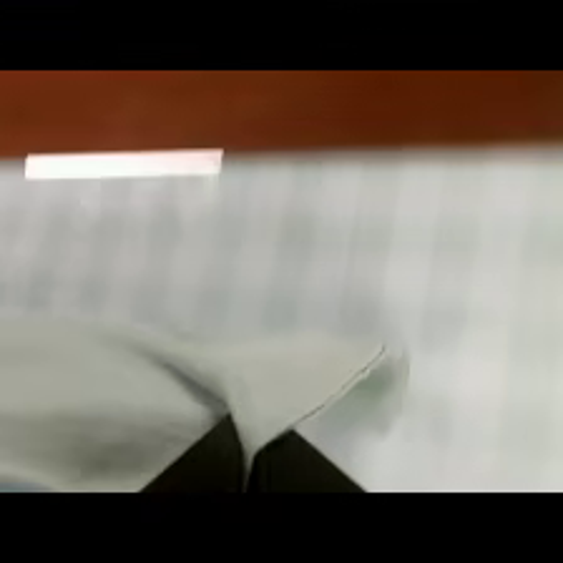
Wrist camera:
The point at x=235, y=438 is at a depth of 6.6 inches.
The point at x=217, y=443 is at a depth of 6.3 inches.
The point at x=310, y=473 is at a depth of 5.6 inches.
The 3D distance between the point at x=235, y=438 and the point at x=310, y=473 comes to 1.3 inches.
